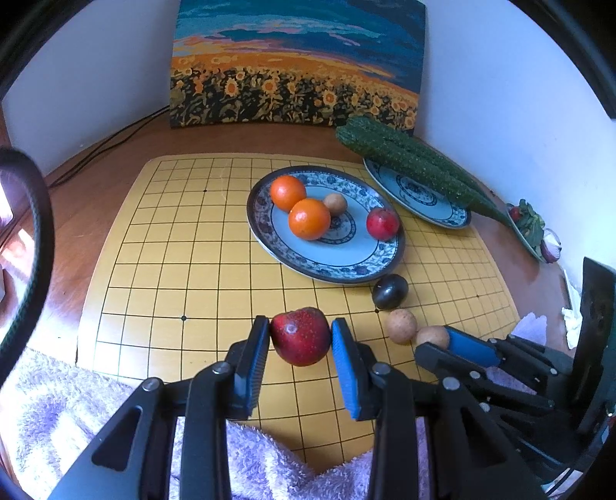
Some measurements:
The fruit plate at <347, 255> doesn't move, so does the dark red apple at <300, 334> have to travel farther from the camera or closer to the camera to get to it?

farther

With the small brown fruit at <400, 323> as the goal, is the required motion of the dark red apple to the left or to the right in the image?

right

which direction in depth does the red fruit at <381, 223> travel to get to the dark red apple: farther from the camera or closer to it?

closer

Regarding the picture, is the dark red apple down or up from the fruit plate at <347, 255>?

down

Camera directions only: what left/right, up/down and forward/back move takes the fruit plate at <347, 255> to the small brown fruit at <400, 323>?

right 2.9 cm, down 4.7 cm, back 4.9 cm

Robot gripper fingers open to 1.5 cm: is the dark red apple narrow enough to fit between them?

no

